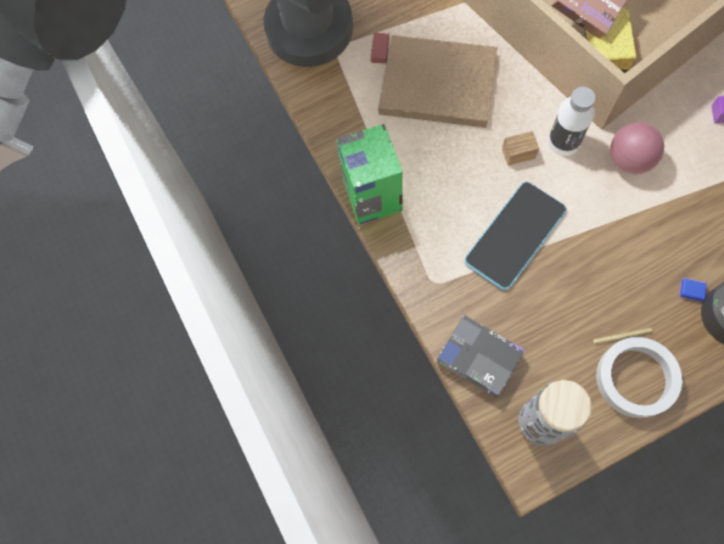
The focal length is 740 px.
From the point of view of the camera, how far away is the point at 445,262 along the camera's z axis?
3.407ft

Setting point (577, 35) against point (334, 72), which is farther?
point (334, 72)

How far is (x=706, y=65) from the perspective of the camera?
1116 millimetres

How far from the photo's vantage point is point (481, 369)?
0.962 meters

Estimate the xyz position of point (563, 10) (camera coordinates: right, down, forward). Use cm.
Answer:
(28.9, -37.4, 106.9)

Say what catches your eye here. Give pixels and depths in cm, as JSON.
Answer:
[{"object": "ball", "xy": [636, 149], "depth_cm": 100.7}, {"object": "block", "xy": [692, 290], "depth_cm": 99.6}, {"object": "box", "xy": [480, 355], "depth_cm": 96.7}]

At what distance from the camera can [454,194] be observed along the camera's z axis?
1.070m

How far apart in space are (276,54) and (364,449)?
2.862 feet

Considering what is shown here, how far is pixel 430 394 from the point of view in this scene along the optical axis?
64.89 inches

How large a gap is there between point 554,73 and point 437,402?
0.804 meters

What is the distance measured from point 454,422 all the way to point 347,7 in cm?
90.8

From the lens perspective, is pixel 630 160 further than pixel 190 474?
No

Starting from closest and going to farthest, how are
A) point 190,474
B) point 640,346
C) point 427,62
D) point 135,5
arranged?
point 640,346
point 427,62
point 190,474
point 135,5

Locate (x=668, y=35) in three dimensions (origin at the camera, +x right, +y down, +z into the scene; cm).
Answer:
(46.3, -35.6, 113.1)

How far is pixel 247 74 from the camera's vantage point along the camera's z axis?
1931 millimetres

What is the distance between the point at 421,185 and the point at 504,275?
0.178 metres

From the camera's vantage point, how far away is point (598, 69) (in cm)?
100.4

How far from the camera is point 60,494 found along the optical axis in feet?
5.309
